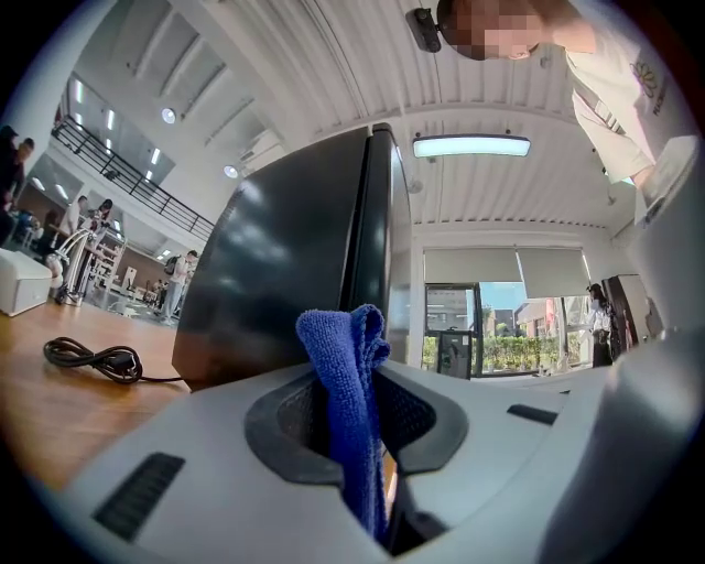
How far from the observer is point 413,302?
2.748 m

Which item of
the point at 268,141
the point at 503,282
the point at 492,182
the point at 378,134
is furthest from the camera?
the point at 268,141

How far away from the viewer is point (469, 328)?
2451 millimetres

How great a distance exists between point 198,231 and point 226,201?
5.365 ft

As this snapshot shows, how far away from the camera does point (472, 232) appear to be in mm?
2634

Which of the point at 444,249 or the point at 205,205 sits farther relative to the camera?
the point at 205,205

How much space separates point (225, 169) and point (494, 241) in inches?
311.69

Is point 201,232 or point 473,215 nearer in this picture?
point 473,215

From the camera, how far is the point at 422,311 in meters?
2.662

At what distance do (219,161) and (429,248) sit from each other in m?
7.629

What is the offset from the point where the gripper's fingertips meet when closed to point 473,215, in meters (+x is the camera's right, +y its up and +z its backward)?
(2.131, 1.181, -2.336)

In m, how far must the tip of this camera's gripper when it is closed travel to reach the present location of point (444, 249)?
3.376

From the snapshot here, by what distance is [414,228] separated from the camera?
301.8 cm

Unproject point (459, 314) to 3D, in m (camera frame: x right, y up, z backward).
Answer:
(1.890, -0.616, -2.577)

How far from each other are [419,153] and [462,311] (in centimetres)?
252.0

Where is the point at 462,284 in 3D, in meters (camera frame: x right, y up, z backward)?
(1.979, -0.098, -2.664)

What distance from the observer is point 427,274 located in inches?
114.83

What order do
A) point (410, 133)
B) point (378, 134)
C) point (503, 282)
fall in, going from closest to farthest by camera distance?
point (378, 134) < point (410, 133) < point (503, 282)

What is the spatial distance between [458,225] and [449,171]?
1205 mm

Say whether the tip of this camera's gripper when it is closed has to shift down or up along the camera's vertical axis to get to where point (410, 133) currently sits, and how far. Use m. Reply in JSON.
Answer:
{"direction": "up", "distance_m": 1.686}

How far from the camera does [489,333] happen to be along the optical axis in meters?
2.359

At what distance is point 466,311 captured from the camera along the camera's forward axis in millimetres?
2543

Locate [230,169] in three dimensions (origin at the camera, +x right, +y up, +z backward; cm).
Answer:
(-415.1, 380.2, -436.0)

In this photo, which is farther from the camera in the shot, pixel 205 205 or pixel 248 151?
pixel 205 205

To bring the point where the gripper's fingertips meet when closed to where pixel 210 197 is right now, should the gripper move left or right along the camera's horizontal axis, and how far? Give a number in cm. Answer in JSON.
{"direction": "left", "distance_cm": 529.2}

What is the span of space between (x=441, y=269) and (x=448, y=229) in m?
0.760

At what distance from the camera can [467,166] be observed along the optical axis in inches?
65.56
